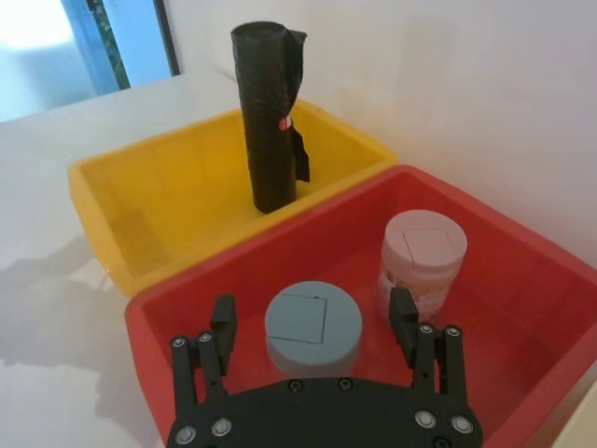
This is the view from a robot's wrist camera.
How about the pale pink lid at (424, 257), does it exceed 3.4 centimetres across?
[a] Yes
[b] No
a
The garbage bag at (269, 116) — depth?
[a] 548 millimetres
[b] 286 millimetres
b
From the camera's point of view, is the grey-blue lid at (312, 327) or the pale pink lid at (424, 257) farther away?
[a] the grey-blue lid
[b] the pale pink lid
b
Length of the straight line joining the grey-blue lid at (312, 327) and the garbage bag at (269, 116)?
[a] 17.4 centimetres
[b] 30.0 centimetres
a
